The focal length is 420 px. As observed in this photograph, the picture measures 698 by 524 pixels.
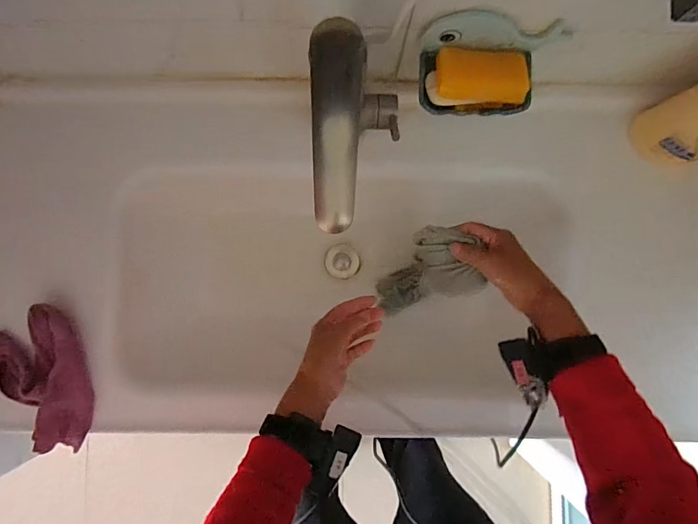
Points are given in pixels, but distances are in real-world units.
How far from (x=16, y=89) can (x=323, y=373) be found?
1.765 feet

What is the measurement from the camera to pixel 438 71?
0.473 meters

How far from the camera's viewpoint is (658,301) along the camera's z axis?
0.598 m

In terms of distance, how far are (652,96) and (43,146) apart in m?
0.808

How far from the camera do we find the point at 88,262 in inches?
22.38

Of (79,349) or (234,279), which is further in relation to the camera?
(234,279)

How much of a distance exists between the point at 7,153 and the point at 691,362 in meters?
0.964

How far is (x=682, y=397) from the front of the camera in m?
0.579

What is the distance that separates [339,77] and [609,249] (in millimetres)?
488

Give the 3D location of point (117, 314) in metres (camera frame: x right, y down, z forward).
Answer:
(-0.325, 0.073, 0.579)

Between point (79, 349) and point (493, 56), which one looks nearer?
point (493, 56)

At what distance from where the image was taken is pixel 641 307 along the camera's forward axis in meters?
0.605

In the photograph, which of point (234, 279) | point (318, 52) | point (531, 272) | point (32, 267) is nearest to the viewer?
point (318, 52)

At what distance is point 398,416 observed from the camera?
649mm

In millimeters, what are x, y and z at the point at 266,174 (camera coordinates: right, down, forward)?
(-137, -145, 691)

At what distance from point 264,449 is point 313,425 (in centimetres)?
5.6

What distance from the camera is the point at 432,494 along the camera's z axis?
2.123ft

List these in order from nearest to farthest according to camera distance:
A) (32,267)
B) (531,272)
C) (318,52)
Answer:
1. (318,52)
2. (531,272)
3. (32,267)

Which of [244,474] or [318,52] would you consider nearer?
[318,52]

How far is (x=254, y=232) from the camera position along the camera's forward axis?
27.36 inches

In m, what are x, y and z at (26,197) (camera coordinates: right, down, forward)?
(-0.436, -0.087, 0.556)

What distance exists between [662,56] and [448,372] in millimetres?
524

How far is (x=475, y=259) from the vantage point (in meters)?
0.490
